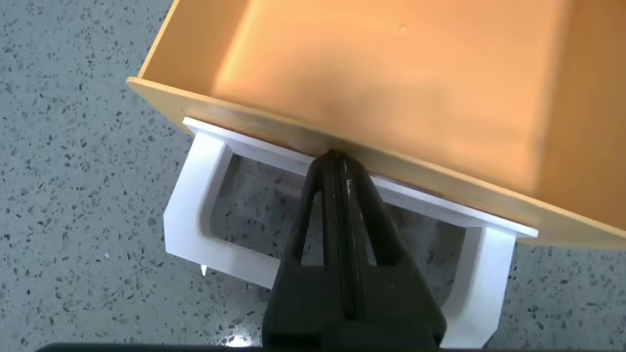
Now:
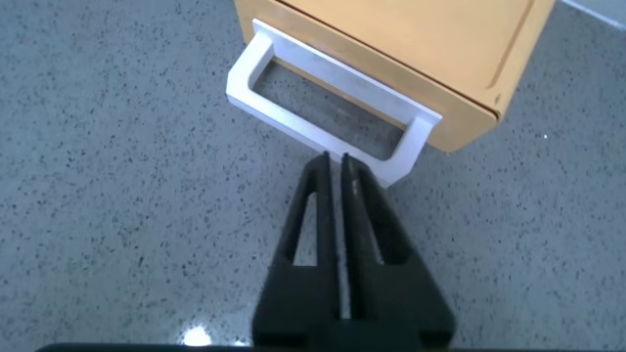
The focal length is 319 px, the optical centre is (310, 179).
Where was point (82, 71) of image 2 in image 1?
[53, 38]
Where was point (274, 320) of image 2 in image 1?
on the gripper
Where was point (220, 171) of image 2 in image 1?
hidden
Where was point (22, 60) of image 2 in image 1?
out of view
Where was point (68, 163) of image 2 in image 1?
[67, 162]
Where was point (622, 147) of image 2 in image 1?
out of view
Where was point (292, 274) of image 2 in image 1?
on the gripper
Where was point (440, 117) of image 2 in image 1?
moved
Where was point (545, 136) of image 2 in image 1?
out of view
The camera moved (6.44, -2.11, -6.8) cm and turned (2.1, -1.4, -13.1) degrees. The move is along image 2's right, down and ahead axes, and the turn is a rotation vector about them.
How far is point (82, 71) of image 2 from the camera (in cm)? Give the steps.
Same point in image 1: (53, 38)
Lens distortion: small
Without the rotation = (53, 38) rotated by (-2.1, 1.4, 13.1) degrees = (106, 3)
Shift in y = 3 - 71 = -68 px
Pixels from centre = 3 - 179 = -176 px
Depth = (focal length × move down - pixels from centre × move ahead) / shift = (319 × (-2.11) - (-176) × (-6.8)) / (-68) = (-673.09 - 1196.8) / (-68) = -1869.89 / (-68) = 27.5 cm
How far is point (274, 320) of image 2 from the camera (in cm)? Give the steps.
Same point in image 1: it moves with the camera, so can't triangulate
Depth ≈ 6.0 cm
